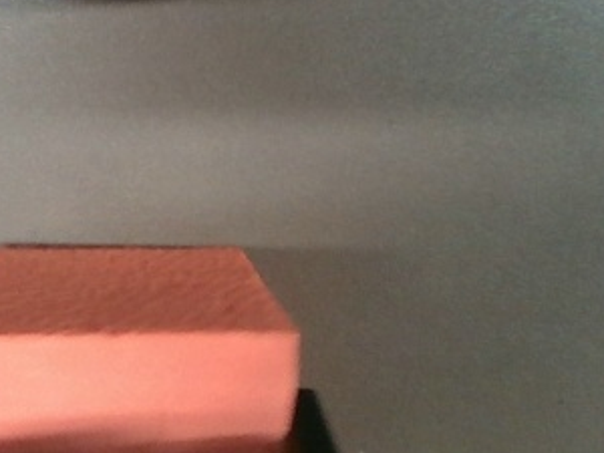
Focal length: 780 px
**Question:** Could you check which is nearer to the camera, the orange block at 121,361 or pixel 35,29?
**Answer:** orange block at 121,361

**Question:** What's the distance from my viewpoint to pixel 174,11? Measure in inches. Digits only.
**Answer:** 6.7

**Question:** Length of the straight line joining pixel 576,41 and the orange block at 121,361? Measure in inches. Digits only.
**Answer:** 4.9

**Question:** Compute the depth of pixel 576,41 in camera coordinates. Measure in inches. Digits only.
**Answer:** 7.3

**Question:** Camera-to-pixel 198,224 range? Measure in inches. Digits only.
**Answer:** 7.3

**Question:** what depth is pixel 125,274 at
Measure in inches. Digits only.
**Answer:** 6.6

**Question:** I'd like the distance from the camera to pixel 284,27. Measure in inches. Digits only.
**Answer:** 6.9

